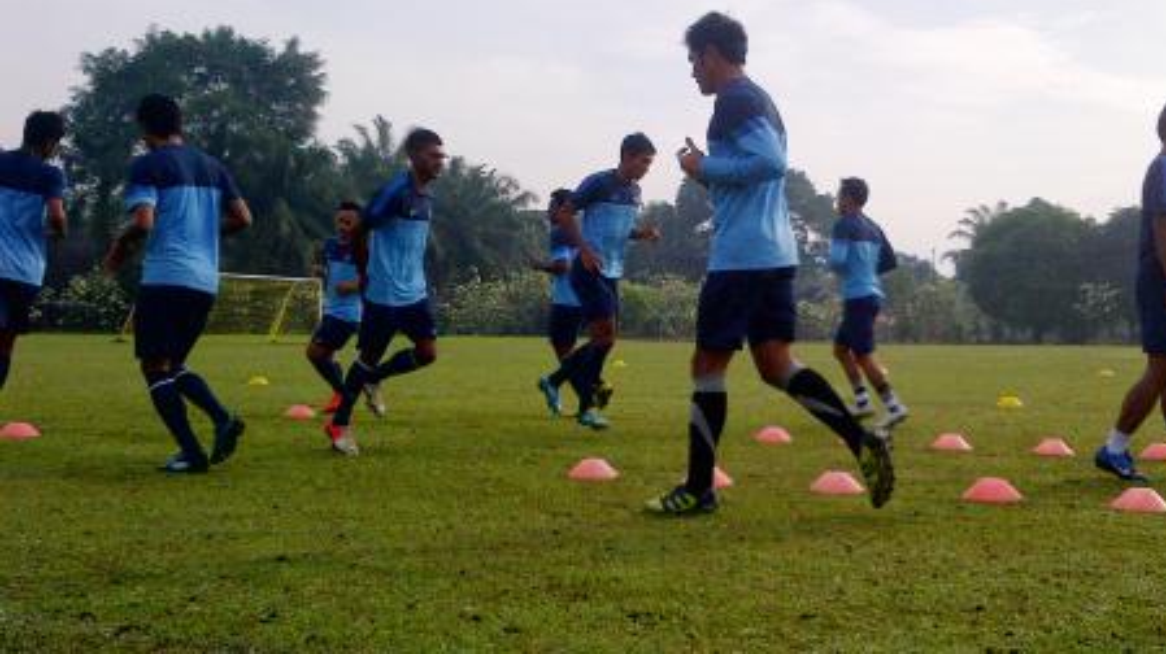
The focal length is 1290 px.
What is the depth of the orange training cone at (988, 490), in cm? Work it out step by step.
Endpoints: (962, 494), (1022, 495)
True size: about 28.6 cm
Size in pixels = sqrt((1022 - 962)^2 + (495 - 494)^2) = 60 px
Distance = focal length * true size / size in pixels = 1290 * 28.6 / 60 = 614.9 cm
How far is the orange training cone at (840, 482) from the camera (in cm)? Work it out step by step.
Endpoints: (809, 487), (864, 487)
True size: about 27.5 cm
Size in pixels = 864 - 809 = 55 px
Distance = focal length * true size / size in pixels = 1290 * 27.5 / 55 = 645.0 cm
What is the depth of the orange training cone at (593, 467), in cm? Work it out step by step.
Endpoints: (567, 474), (619, 474)
True size: about 27.6 cm
Size in pixels = 619 - 567 = 52 px
Distance = focal length * true size / size in pixels = 1290 * 27.6 / 52 = 684.7 cm
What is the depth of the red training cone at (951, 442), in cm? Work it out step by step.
Endpoints: (930, 444), (972, 446)
True size: about 28.4 cm
Size in pixels = sqrt((972 - 930)^2 + (446 - 444)^2) = 42 px
Distance = focal length * true size / size in pixels = 1290 * 28.4 / 42 = 872.3 cm
